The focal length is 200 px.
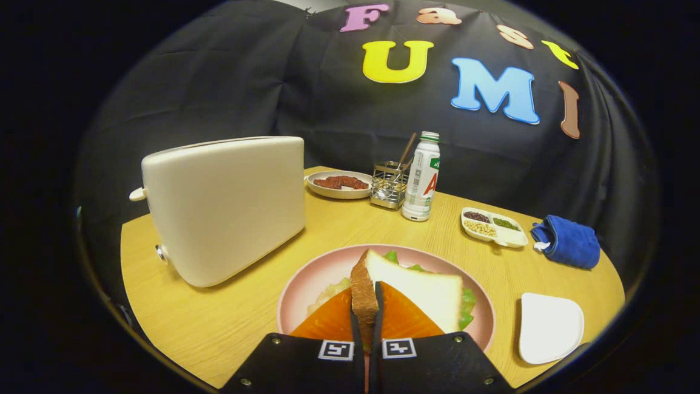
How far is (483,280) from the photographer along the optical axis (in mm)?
209

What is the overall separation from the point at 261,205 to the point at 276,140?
90 mm

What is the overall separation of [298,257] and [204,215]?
148 mm

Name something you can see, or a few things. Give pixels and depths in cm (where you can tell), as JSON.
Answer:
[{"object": "pink plate", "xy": [299, 287], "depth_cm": 18.8}, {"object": "white bottle", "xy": [421, 178], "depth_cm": 35.8}, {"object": "wire utensil holder", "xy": [389, 184]}, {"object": "folded blue cloth", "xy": [568, 241]}, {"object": "white tray", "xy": [548, 326]}, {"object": "cream toaster", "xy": [230, 202], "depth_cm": 18.1}]

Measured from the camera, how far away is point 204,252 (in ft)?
0.53

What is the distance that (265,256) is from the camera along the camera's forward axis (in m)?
0.26

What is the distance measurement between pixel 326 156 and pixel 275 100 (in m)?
0.50

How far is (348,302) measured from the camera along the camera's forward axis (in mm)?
110

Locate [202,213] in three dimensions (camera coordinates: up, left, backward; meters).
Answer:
(-0.015, 0.145, -0.153)

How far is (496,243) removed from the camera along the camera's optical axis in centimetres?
29.8

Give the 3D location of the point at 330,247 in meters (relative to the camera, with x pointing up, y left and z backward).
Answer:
(-0.087, 0.031, -0.291)

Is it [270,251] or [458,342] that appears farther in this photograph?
[270,251]

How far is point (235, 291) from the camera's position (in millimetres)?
179

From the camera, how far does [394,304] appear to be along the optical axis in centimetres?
10.3

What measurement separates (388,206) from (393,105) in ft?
1.63

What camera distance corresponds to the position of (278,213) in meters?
0.25

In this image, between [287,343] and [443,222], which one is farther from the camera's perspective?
[443,222]

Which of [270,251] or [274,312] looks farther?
[270,251]
